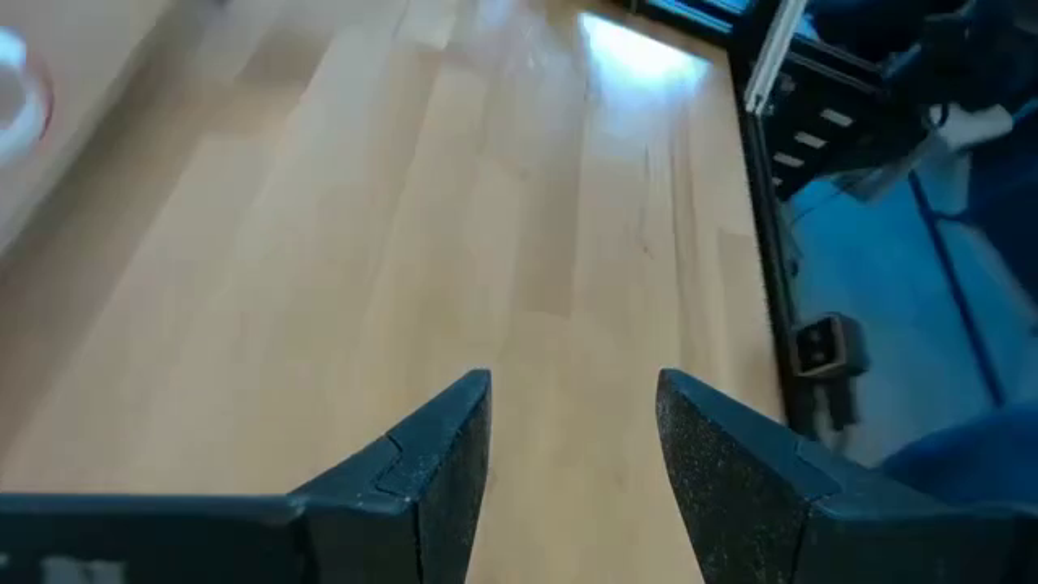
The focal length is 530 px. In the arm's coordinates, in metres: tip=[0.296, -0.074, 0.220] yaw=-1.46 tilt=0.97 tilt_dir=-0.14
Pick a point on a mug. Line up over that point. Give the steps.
Mug: at (26, 96)
Going straight down, the gripper lands at: (404, 545)
Error right in the picture ≈ -0.198 m
Error up in the picture ≈ 0.153 m
Picture right, in the arm's axes = (cos(yaw), sin(yaw)) = (cos(-1.46), sin(-1.46)) = (0.111, -0.994)
Picture up, in the arm's axes = (-sin(yaw), cos(yaw)) = (0.994, 0.111)
Move = error right × picture right + error up × picture up = -0.198 × (0.111, -0.994) + 0.153 × (0.994, 0.111) = (0.130, 0.214) m
Target = tip + move = (0.296, -0.074) + (0.130, 0.214) = (0.426, 0.140) m
Distance to move = √(0.130² + 0.214²) = 0.250 m
Lined up already (within 0.02 m)? 0.250 ≥ 0.02, so no
